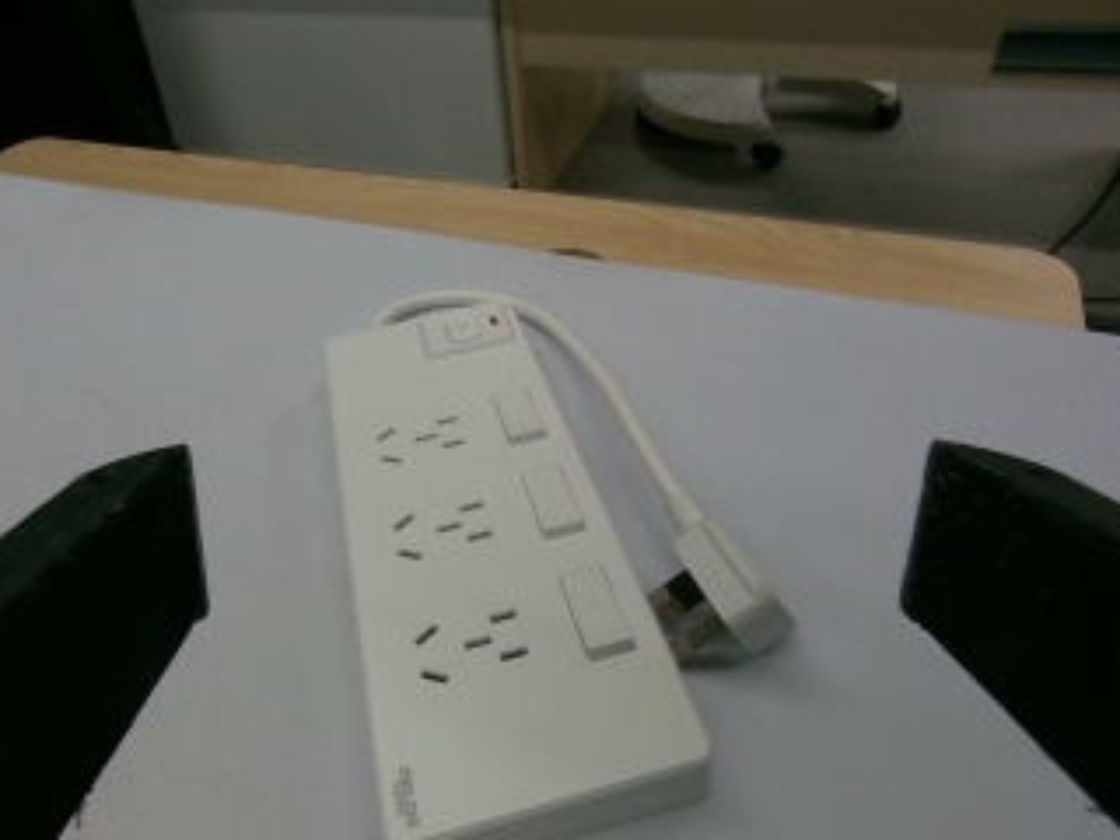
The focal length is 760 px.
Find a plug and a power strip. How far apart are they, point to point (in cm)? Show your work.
Plug: at (715, 603), depth: about 21.4 cm
Power strip: at (540, 740), depth: about 19.7 cm
Offset in the image plane: about 5.9 cm
Depth offset = 21.4 - 19.7 = 1.7 cm
Distance = sqrt(offset in the image plane^2 + depth offset^2) = sqrt(5.9^2 + 1.7^2) = 6.1 cm
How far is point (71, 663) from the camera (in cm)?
6.8
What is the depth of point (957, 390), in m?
0.302
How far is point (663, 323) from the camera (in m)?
0.354
